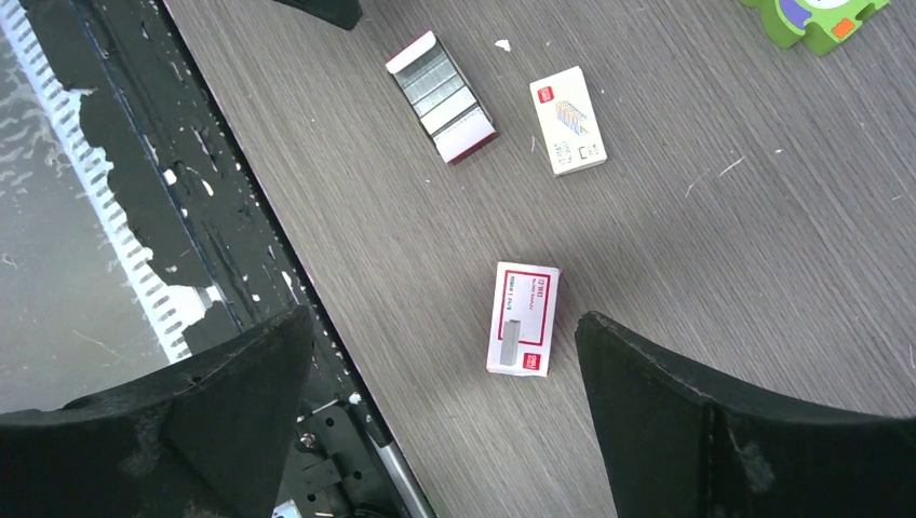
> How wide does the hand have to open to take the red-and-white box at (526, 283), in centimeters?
3.6 centimeters
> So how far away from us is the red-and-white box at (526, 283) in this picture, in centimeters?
27.7 centimeters
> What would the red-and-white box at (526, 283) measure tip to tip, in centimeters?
6.5 centimeters
